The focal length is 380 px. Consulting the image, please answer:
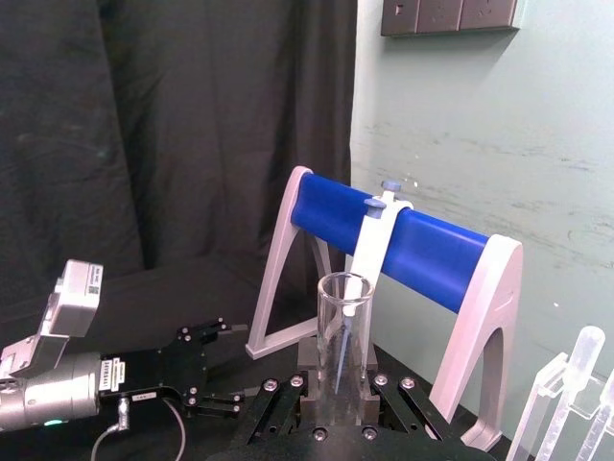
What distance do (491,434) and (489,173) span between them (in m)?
0.442

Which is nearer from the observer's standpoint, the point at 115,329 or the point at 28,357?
the point at 28,357

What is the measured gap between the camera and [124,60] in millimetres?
622

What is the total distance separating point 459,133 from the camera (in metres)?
0.710

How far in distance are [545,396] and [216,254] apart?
0.687 metres

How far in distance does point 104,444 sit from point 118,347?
176mm

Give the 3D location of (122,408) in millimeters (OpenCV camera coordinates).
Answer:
(-166, 160, 338)

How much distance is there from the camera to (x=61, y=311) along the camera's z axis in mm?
250

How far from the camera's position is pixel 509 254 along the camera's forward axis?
0.284 m

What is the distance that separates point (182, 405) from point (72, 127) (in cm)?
49.1

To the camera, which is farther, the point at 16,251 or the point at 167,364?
the point at 16,251

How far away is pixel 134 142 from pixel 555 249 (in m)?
0.757

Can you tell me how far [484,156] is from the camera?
68.4 centimetres

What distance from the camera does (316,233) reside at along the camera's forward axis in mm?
467

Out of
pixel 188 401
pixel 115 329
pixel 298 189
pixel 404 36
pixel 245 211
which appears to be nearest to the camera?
pixel 188 401

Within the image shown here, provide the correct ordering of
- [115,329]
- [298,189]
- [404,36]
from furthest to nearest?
[404,36]
[115,329]
[298,189]

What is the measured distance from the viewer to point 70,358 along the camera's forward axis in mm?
338

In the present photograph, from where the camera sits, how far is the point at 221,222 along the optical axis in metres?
0.835

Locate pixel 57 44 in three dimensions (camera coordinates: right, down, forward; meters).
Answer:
(-0.372, -0.279, 0.559)

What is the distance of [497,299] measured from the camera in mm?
297

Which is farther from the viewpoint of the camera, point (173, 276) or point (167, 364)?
point (173, 276)

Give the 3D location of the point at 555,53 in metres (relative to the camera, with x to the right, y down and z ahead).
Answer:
(0.373, -0.265, 0.559)

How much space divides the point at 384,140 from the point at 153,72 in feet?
1.601
